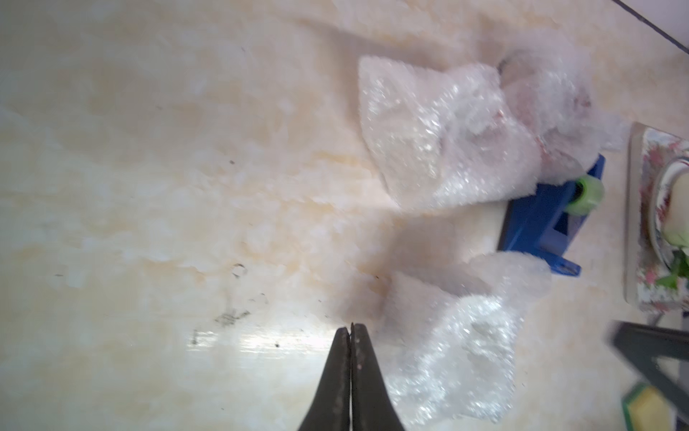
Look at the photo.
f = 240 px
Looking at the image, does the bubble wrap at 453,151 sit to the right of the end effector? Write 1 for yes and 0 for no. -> 1
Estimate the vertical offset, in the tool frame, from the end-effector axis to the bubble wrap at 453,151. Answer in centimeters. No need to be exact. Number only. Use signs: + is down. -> -4
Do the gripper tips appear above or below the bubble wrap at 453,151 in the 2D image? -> below
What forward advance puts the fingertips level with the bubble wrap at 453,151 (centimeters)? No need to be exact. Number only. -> 13
